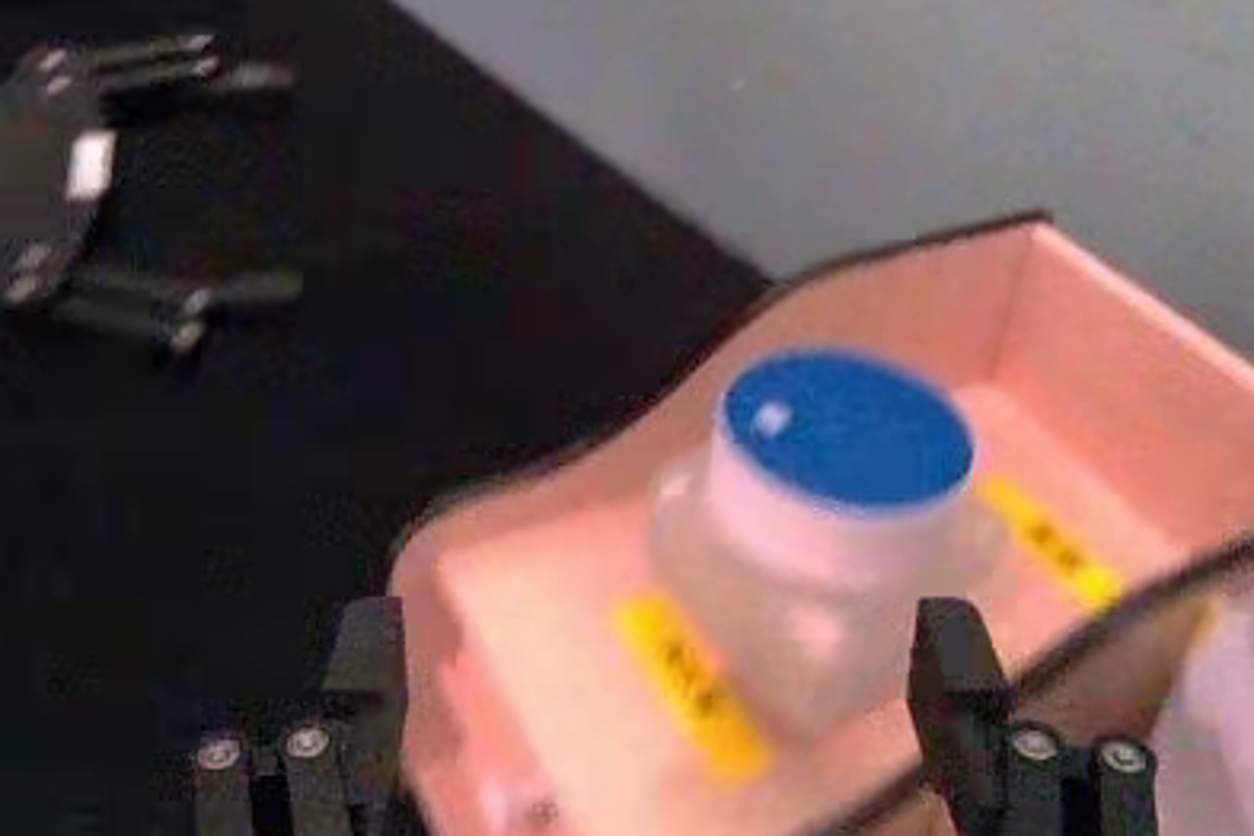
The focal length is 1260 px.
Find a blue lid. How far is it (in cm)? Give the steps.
Pixel: (847, 429)
Opposite edges: (726, 393), (970, 467)
Size in the image = √((970 − 726)² + (467 − 393)²) = 255 px
True size ≈ 5.1 cm
Depth = focal length × true size ÷ size in the image = 1260 × 5.1 ÷ 255 = 25.2 cm
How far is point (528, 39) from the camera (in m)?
0.696
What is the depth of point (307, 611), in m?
0.388
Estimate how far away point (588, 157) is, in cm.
65.0
